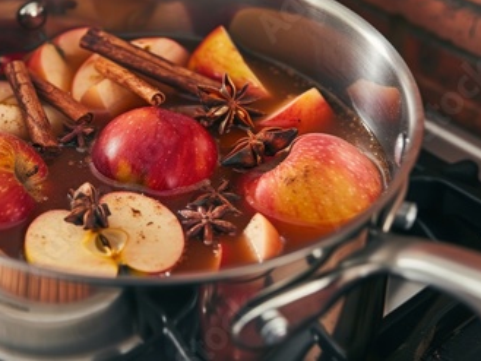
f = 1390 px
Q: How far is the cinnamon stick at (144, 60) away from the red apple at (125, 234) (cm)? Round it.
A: 14 centimetres
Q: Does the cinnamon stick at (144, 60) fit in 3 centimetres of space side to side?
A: yes
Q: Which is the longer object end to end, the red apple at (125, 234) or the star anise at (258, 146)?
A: the red apple
